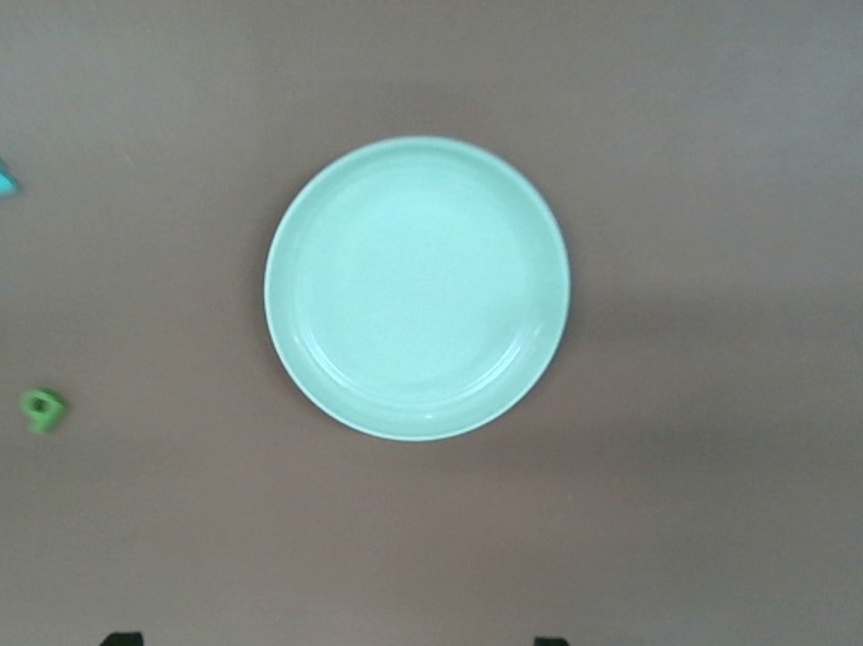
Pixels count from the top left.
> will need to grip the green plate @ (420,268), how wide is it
roughly 19.8 centimetres
